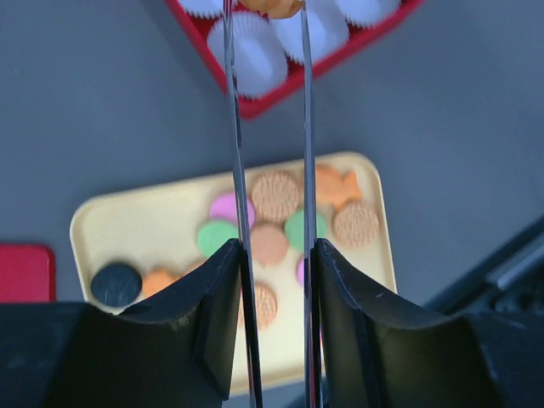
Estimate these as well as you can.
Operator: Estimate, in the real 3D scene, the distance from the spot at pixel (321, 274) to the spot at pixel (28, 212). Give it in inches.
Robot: 12.8 inches.
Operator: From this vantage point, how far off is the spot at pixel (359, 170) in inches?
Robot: 13.5 inches.
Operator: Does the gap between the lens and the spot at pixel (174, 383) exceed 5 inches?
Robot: No.
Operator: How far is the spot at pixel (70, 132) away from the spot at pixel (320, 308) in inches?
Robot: 12.1 inches.
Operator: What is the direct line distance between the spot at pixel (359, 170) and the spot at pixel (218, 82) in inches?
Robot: 6.5 inches.
